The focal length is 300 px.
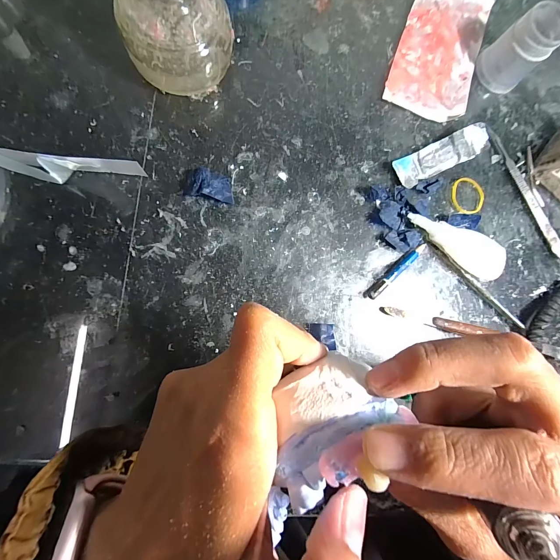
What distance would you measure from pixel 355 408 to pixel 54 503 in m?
0.15

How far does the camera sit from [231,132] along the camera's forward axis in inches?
9.41

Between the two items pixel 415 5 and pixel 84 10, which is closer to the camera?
pixel 84 10

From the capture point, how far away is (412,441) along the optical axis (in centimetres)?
8.0

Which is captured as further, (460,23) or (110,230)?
(460,23)

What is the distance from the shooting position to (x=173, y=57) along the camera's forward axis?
19.8 centimetres

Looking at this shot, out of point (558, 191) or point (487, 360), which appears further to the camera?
point (558, 191)

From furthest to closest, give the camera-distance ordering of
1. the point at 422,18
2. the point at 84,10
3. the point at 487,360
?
1. the point at 422,18
2. the point at 84,10
3. the point at 487,360

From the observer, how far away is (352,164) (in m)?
0.25

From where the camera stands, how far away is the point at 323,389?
0.335ft

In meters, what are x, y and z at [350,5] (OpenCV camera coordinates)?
(0.064, -0.247, 0.261)

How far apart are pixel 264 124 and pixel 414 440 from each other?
243mm

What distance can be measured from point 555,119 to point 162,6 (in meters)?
0.36

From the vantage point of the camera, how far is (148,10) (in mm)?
185

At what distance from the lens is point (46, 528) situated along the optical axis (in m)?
0.14

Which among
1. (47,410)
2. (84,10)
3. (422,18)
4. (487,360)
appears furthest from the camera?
(422,18)

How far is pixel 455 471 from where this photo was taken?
0.07 m

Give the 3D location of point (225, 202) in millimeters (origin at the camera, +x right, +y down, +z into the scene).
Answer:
(-43, -61, 231)

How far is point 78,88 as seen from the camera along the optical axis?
22.5 cm

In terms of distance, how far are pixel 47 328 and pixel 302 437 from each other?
20.2 centimetres

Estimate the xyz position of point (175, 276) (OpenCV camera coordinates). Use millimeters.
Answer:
(-79, -2, 224)

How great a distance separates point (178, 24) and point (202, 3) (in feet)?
0.07

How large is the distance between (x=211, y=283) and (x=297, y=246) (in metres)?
0.07
